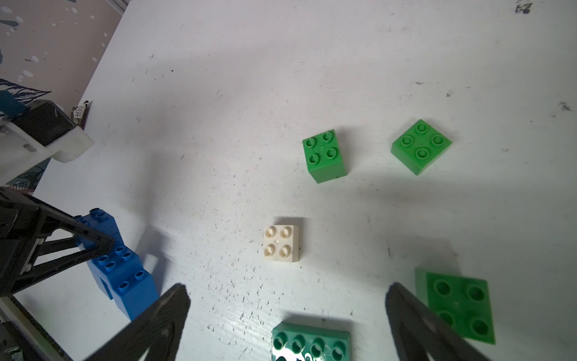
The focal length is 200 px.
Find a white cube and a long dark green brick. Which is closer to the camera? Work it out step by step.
White cube: at (280, 243), depth ≈ 19.5 cm
Long dark green brick: at (311, 341), depth ≈ 16.4 cm
Compare the depths: 16.4 < 19.5
Answer: long dark green brick
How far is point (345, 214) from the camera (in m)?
0.20
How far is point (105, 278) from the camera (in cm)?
21.6
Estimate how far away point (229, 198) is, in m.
0.26
